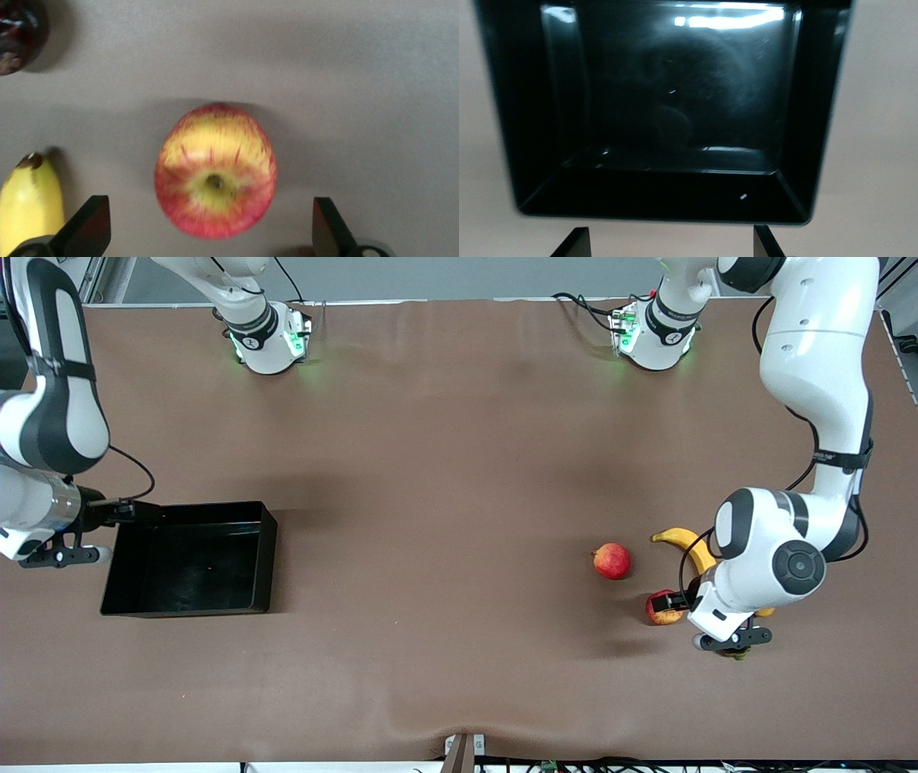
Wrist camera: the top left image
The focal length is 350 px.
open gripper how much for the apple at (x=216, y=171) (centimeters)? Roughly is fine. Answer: 7 cm wide.
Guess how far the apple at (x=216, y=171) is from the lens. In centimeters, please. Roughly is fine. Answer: 18 cm.
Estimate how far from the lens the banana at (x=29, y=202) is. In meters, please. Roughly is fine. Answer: The camera is 0.22 m from the banana at (x=29, y=202).
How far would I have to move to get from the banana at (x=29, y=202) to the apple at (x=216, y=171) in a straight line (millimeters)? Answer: Somewhere around 130 mm.
